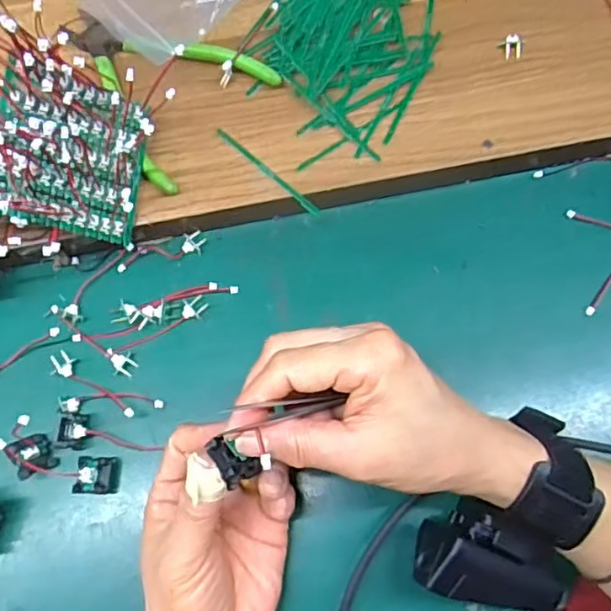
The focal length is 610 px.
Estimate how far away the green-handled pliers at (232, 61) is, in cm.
39.0
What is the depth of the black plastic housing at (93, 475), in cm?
35.2
